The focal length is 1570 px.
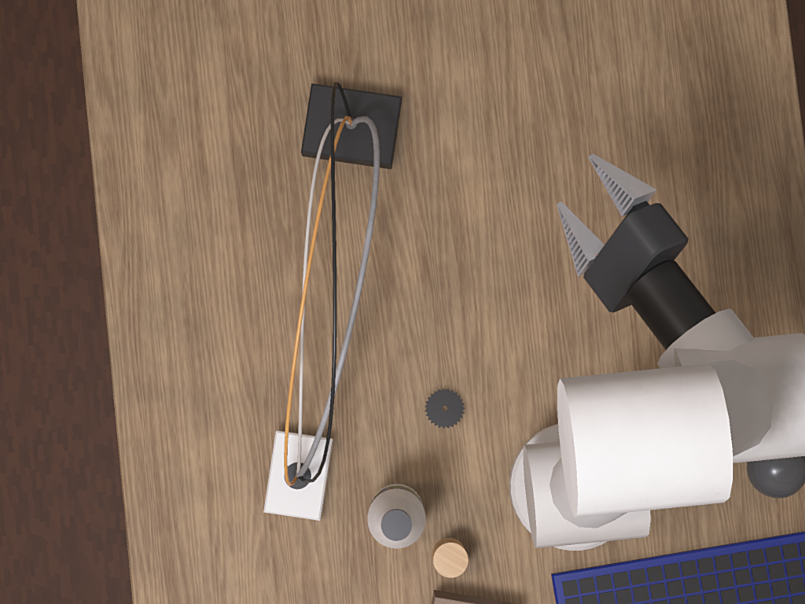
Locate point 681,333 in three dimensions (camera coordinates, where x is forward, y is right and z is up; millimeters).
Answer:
(1371, 244, -27)

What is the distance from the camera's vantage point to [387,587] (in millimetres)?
1745

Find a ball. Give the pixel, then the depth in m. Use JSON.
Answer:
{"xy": [777, 476], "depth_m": 1.690}

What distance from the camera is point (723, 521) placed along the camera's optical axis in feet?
5.746

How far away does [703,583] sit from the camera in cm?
173.0

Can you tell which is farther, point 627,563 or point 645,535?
point 627,563

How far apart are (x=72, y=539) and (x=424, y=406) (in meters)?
1.006

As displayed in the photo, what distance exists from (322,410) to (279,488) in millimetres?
103

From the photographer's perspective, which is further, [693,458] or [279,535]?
[279,535]

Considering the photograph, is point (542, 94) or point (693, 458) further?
point (542, 94)

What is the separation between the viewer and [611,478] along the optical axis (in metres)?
1.157

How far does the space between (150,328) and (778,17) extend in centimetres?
79.7

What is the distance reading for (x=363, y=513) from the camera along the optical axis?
1751 millimetres

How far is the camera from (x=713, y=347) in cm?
134.8

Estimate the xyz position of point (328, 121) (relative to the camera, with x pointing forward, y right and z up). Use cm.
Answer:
(175.1, -8.3, 20.1)

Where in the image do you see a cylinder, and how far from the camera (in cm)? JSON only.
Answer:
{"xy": [450, 557], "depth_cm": 168.1}

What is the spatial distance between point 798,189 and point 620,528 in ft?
1.528

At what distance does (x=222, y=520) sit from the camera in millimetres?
1750

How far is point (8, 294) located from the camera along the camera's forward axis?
2.579 m
